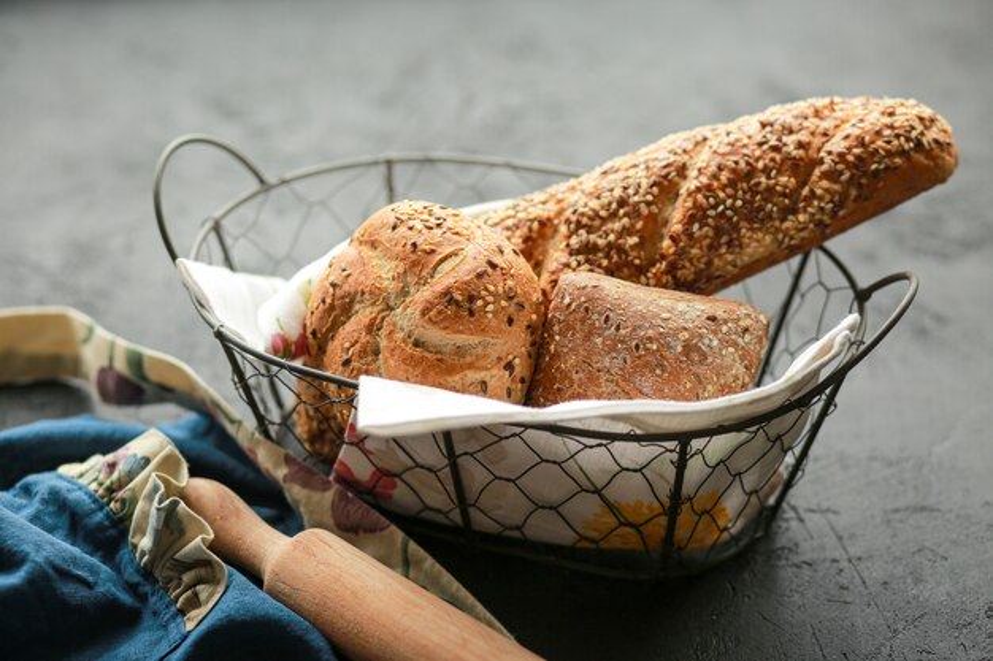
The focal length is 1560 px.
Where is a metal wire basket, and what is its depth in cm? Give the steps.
Pixel: (465, 515)
Opposite edges: (161, 230), (801, 471)
Apparent span = sqrt((801 - 161)^2 + (471 - 230)^2) = 684 px
Actual span ≈ 31.1 cm
Depth = focal length * actual span / apparent span = 1560 * 31.1 / 684 = 70.9 cm
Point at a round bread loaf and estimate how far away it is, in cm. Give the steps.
Pixel: (417, 316)
Opposite edges: (297, 389), (525, 262)
Apparent span = sqrt((525 - 297)^2 + (389 - 262)^2) = 261 px
Actual span ≈ 10.7 cm
Depth = focal length * actual span / apparent span = 1560 * 10.7 / 261 = 64.0 cm
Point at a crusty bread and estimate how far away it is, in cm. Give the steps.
Pixel: (732, 192)
Opposite edges: (517, 244), (950, 140)
Apparent span = sqrt((950 - 517)^2 + (244 - 140)^2) = 445 px
Actual span ≈ 19.6 cm
Depth = focal length * actual span / apparent span = 1560 * 19.6 / 445 = 68.7 cm
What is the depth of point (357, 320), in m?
0.649
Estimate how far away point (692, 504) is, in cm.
65.2
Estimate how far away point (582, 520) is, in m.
0.663
